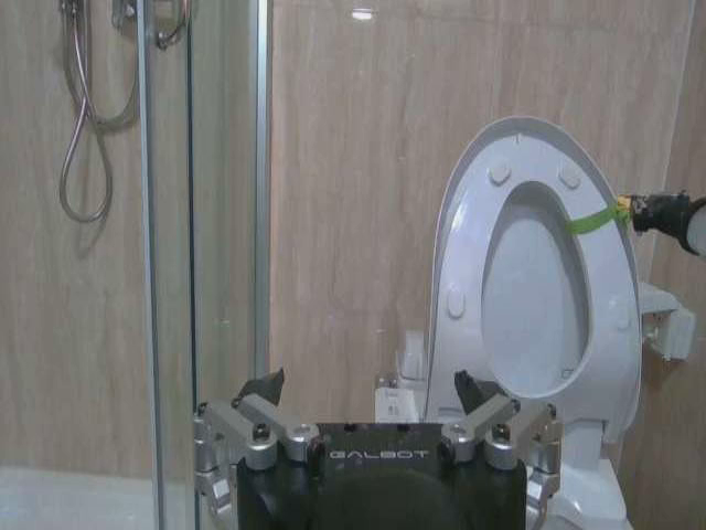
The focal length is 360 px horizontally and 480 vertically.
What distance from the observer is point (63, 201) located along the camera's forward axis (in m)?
1.00

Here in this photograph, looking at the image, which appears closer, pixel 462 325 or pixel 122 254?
pixel 462 325

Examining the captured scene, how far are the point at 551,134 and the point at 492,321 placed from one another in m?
0.30

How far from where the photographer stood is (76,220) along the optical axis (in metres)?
1.01

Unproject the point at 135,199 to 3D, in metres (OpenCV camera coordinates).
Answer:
(-0.618, -0.149, 0.995)

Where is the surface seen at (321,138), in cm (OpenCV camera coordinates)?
(-9.5, -26.9, 97.2)

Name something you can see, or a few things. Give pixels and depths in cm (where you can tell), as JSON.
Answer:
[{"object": "raised lid", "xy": [541, 266], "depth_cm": 71.6}, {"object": "glass shower door", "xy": [204, 254]}]

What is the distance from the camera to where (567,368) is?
718 mm

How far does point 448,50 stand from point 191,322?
789mm

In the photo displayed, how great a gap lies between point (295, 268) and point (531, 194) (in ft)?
2.01

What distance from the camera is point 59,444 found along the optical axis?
1057 mm

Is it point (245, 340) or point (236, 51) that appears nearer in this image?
point (236, 51)

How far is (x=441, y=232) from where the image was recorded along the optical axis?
0.68 m

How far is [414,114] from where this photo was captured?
37.52 inches

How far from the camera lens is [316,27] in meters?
0.94

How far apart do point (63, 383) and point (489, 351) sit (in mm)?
1176

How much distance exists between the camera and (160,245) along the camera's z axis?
2.020 ft

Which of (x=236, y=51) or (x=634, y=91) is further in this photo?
(x=634, y=91)
